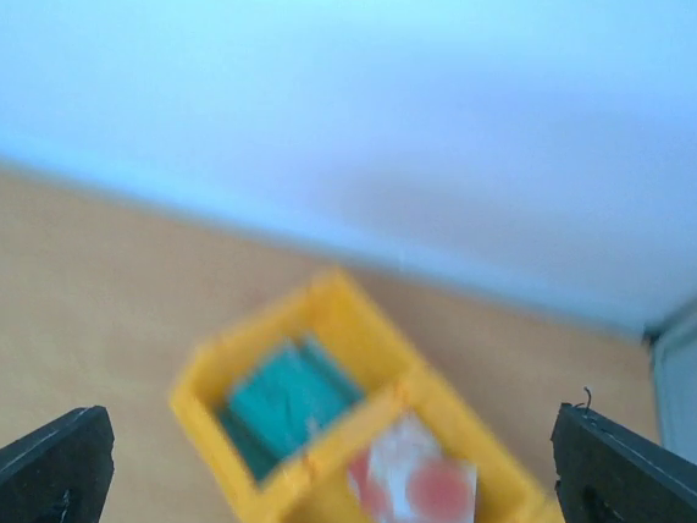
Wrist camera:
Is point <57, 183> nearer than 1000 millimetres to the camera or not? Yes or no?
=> yes
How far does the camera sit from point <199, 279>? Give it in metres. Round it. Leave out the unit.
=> 0.50
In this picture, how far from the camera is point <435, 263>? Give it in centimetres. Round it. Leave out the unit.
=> 55
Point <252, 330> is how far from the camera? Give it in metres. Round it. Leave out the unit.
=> 0.39
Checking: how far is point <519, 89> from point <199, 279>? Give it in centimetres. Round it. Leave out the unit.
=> 35
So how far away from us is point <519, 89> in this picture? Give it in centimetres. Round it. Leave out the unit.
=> 36
